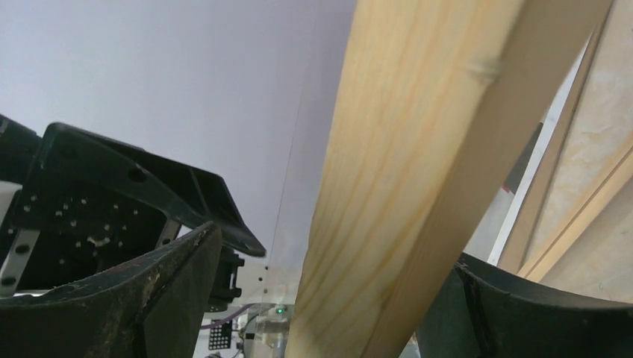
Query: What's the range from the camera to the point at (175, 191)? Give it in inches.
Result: 8.2in.
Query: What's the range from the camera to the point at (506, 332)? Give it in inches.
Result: 2.5in.
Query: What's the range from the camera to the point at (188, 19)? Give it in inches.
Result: 26.7in.
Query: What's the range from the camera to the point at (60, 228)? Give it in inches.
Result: 7.2in.
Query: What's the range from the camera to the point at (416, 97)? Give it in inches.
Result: 2.4in.
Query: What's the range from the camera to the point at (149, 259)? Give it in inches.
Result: 3.8in.
